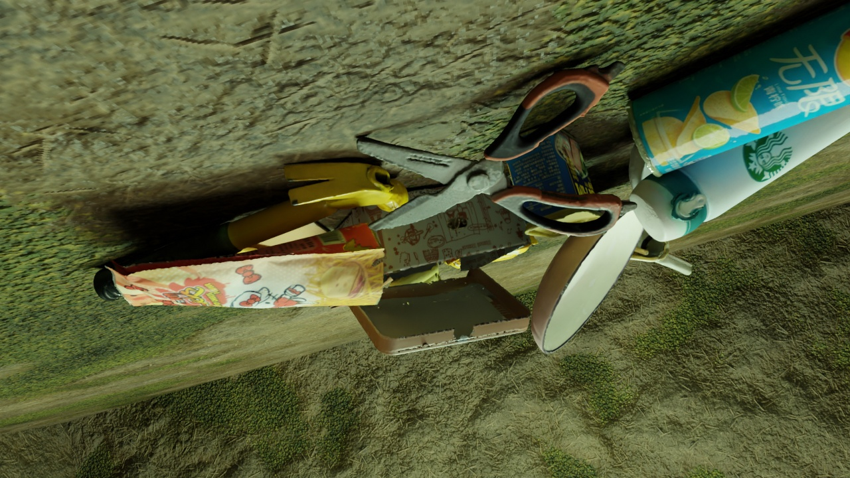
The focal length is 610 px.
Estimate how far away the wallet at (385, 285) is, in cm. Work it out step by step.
Edge pixels: (331, 309), (391, 277)
Real size ≈ 11.5 cm
Size in the image = √((391 - 331)² + (309 - 277)²) = 68 px
Distance = focal length × real size / size in the image = 610 × 11.5 / 68 = 103.2 cm
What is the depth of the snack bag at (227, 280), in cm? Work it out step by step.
Edge pixels: (110, 274), (384, 264)
Real size ≈ 22.9 cm
Size in the image = √((384 - 110)² + (274 - 264)²) = 274 px
Distance = focal length × real size / size in the image = 610 × 22.9 / 274 = 51.0 cm
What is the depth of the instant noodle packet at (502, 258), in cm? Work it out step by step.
Edge pixels: (449, 266), (537, 240)
Real size ≈ 14.4 cm
Size in the image = √((537 - 449)² + (266 - 240)²) = 92 px
Distance = focal length × real size / size in the image = 610 × 14.4 / 92 = 95.5 cm
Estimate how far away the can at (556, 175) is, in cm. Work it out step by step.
Edge pixels: (530, 152), (560, 236)
Real size ≈ 8.1 cm
Size in the image = √((560 - 530)² + (236 - 152)²) = 89 px
Distance = focal length × real size / size in the image = 610 × 8.1 / 89 = 55.5 cm
